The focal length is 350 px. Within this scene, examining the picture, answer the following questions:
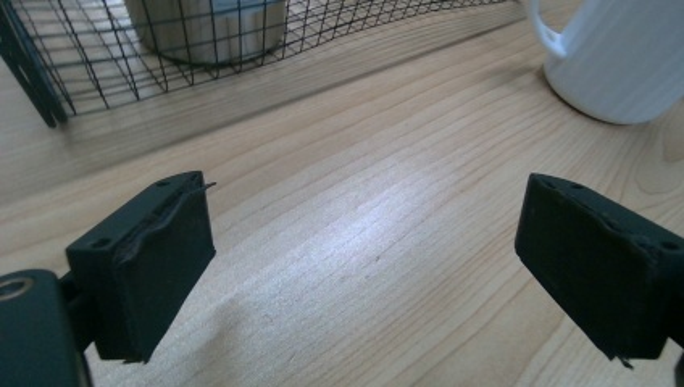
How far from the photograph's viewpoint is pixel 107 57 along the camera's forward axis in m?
0.189

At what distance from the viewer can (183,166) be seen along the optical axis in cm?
15.8

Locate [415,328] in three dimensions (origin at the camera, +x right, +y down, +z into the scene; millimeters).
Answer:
(28, 51, 134)

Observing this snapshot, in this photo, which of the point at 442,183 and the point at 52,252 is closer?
the point at 52,252

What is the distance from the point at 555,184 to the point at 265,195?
11.3cm

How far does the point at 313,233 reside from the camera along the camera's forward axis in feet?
0.493

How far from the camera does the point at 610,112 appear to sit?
0.726 ft

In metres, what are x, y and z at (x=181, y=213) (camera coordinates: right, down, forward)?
(-0.034, 0.004, 0.074)

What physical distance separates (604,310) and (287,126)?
150 mm

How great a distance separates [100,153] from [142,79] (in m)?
0.052

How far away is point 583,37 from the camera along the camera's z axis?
21.1 cm

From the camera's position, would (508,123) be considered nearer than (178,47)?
No

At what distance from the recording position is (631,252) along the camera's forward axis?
6.3 cm

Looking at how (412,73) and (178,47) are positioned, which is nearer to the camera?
(178,47)

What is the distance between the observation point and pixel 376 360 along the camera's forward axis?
0.125 meters

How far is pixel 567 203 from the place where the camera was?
77mm

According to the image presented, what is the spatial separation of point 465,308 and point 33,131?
7.99 inches
